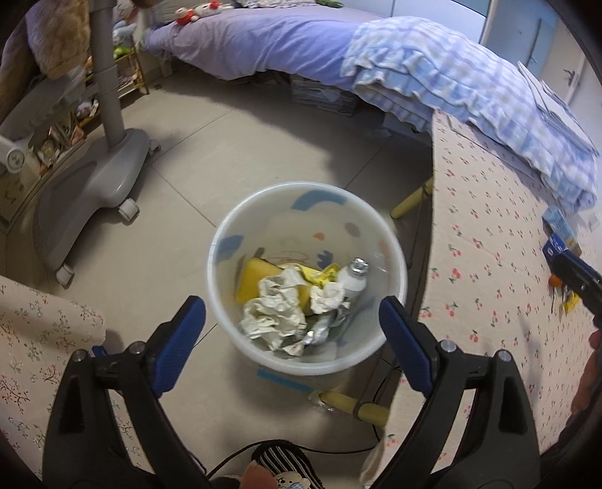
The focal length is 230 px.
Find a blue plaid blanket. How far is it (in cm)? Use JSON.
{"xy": [412, 67], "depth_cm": 32.1}
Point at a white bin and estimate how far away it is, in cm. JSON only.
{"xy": [308, 223], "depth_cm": 29.5}
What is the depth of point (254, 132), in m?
0.768
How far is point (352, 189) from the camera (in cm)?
65.0
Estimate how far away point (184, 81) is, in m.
1.058
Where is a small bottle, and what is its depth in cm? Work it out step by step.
Pixel: (354, 279)
Edges: (344, 287), (369, 265)
Size in the image = √((369 − 344)² + (287 − 265)²) = 33 px
Physical size ≈ 3.8 cm
Depth = focal length × physical size ÷ size in the image = 230 × 3.8 ÷ 33 = 26.5 cm
